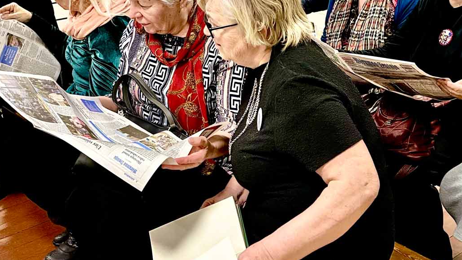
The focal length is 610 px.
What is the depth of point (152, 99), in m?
2.26
